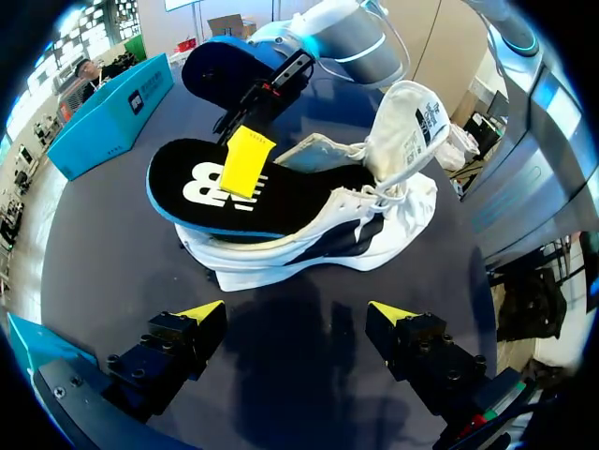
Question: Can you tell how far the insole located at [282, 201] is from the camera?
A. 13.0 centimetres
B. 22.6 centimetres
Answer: A

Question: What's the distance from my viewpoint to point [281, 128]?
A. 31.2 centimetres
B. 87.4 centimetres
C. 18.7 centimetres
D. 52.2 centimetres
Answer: A

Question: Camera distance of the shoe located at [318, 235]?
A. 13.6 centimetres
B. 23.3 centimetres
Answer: A

